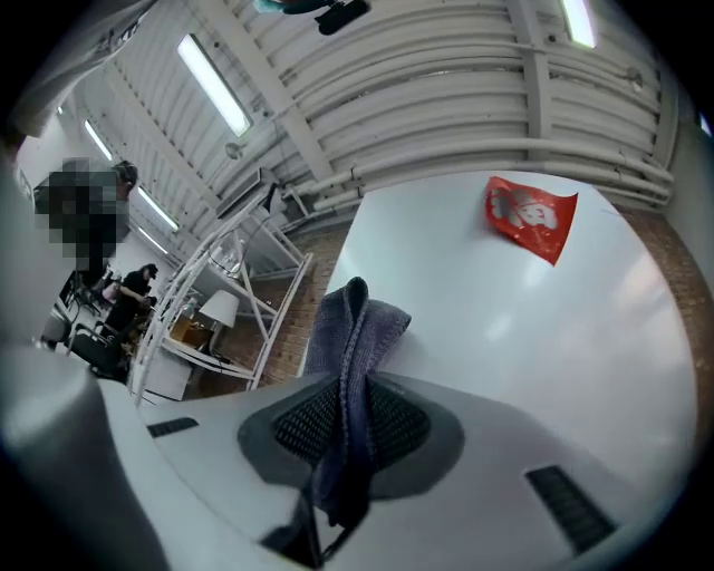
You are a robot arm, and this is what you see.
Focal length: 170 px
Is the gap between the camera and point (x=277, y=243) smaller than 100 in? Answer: Yes.
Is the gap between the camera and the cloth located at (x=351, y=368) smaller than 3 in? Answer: No.
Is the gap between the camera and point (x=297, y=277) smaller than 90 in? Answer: Yes.
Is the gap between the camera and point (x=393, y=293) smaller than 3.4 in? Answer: No.
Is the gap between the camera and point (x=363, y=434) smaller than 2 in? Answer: No.
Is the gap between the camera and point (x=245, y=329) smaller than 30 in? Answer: No.
